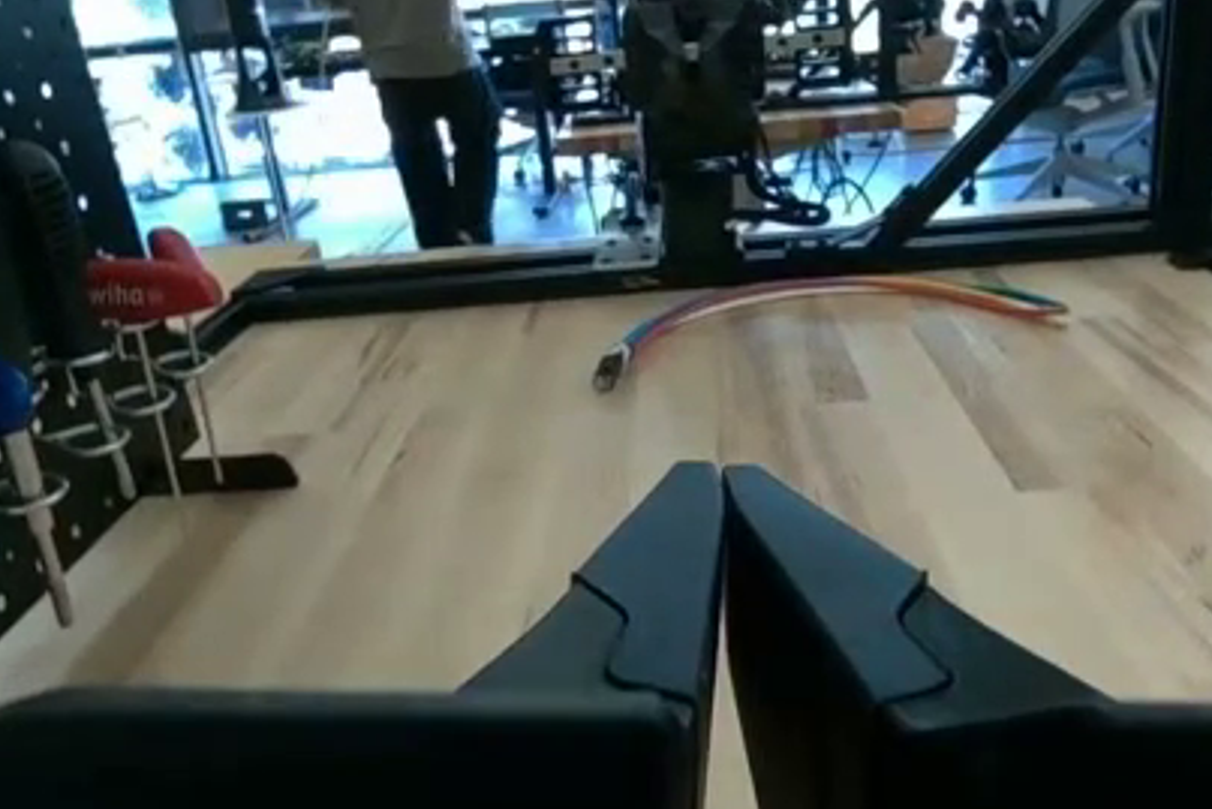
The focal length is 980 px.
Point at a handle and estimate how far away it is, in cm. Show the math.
Position in the image: (31, 184)
Endpoints: (21, 142), (79, 357)
Apparent size = sqrt((79 - 21)**2 + (357 - 142)**2) = 223 px
Actual size ~ 7.3 cm
Distance = focal length * actual size / apparent size = 980 * 7.3 / 223 = 32.1 cm
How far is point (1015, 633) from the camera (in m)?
0.316
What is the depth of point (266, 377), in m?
0.556
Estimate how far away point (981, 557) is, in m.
0.352
